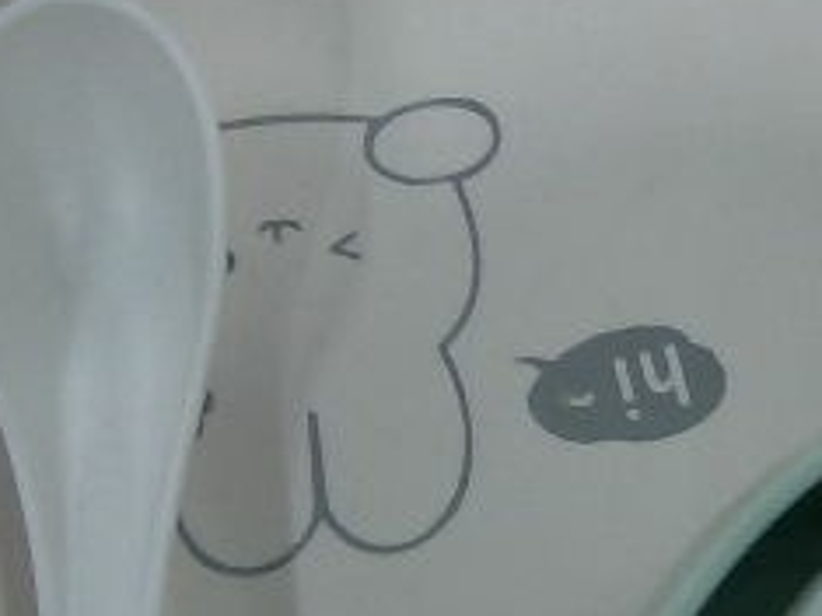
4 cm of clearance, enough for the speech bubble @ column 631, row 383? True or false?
True
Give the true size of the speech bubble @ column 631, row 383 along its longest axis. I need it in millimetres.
around 28 mm
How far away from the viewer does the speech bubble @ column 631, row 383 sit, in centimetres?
Looks like 23.2 cm.
